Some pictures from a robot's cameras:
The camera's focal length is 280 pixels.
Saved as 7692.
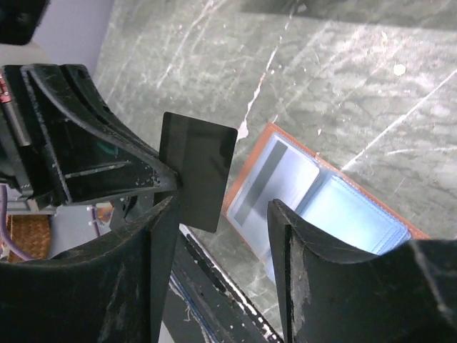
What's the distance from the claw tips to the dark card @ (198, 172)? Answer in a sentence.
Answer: I estimate 6.2cm.
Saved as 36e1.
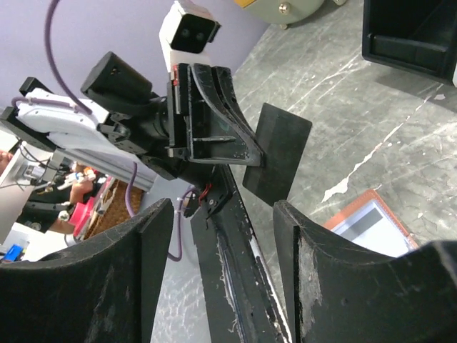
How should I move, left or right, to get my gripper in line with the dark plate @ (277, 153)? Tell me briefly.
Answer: Right, judging by the image.
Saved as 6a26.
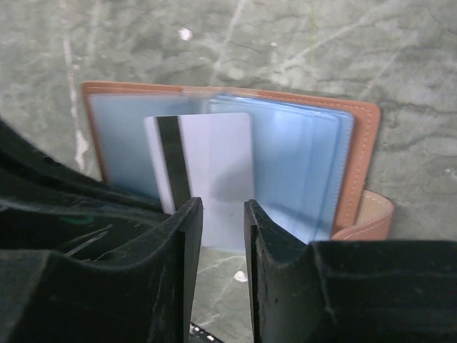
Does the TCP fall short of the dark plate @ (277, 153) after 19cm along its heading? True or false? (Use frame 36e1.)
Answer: false
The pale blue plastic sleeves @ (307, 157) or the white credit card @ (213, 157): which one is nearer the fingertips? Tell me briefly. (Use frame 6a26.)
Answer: the white credit card
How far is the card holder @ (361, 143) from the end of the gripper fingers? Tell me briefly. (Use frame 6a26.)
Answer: Estimated at 7.2cm.
